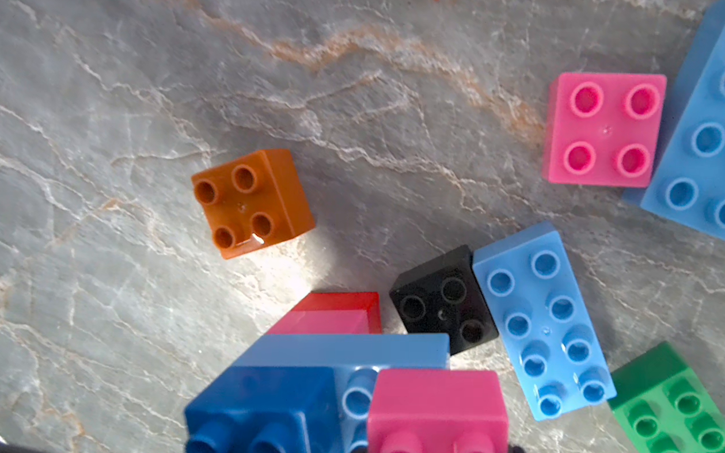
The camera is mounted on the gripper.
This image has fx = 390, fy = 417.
Operator: How much distance separates the camera from the spot at (373, 81)? Answer in a sentence.
Robot: The camera is 149 mm from the spot at (373, 81).
Operator: Estimate the extra distance from the camera to the spot at (271, 18) compared with the spot at (526, 387). Tell me briefly.
Robot: 23 mm.
Operator: Depth to the spot at (485, 350), please. Tell me briefly.
Robot: Looks like 155 mm.
